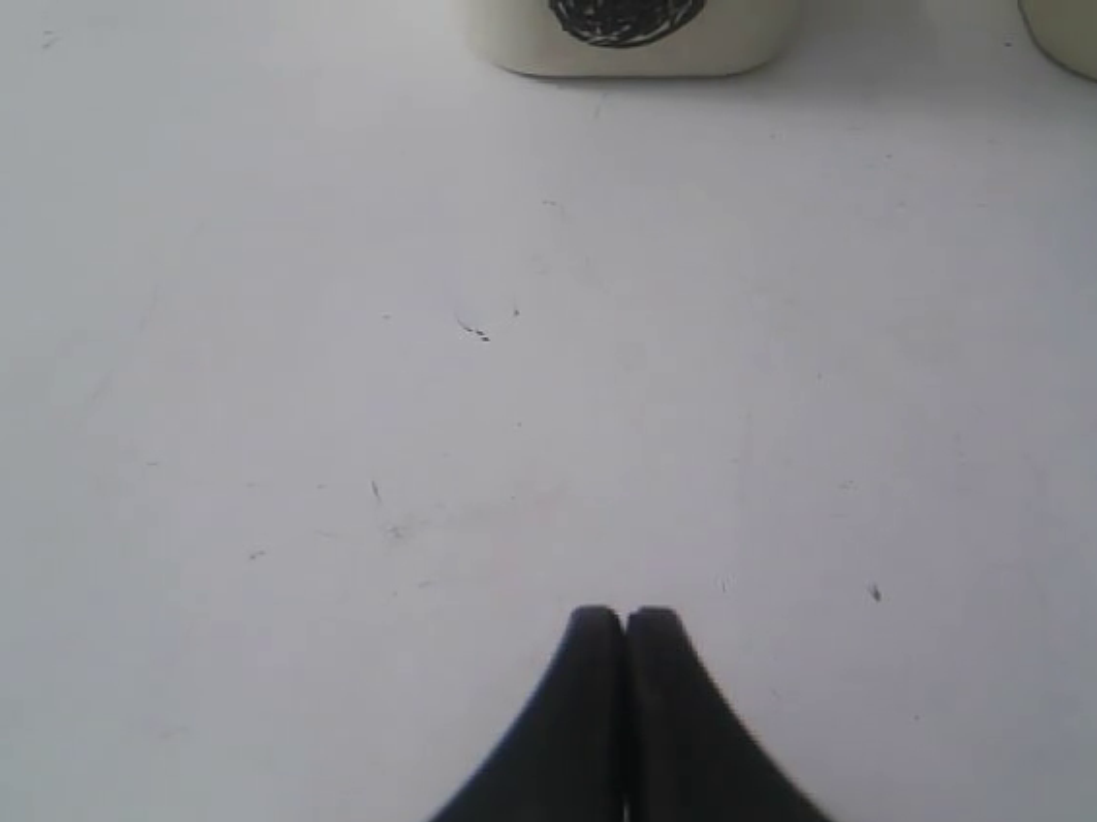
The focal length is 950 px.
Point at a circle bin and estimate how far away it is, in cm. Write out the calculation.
Location: (533, 37)
Edge pixels: (470, 38), (787, 38)
Span in pixels = 787 - 470 = 317 px
True span ≈ 14.2 cm
Depth = focal length * true span / span in pixels = 950 * 14.2 / 317 = 42.6 cm
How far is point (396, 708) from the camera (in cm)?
22.2
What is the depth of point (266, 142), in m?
0.378
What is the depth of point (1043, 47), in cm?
47.2
